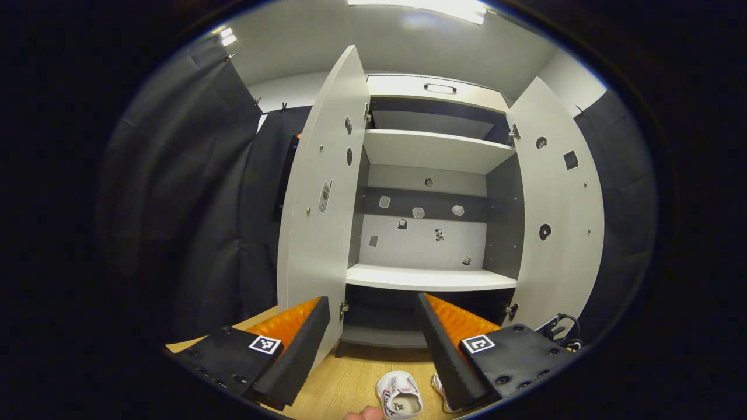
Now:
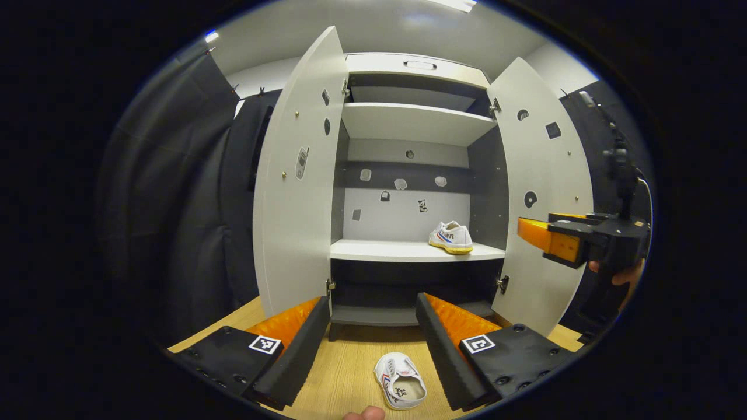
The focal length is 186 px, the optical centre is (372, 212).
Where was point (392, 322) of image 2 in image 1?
[400, 346]
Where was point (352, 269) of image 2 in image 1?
[365, 292]
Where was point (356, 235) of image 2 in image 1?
[372, 261]
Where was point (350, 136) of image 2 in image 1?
[370, 161]
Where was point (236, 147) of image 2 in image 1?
[258, 163]
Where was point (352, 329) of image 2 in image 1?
[359, 350]
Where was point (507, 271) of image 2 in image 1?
[517, 300]
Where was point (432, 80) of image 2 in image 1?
[452, 105]
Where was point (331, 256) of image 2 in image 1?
[347, 282]
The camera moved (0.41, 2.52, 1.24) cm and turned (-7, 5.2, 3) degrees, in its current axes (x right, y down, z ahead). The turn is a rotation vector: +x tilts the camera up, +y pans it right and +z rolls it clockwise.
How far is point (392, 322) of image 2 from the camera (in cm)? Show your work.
In image 1: (400, 346)
Lens distortion: too large to triangulate
Depth ≈ 38.9 cm
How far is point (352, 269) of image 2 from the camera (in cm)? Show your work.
In image 1: (365, 292)
Lens distortion: too large to triangulate
Depth ≈ 66.9 cm
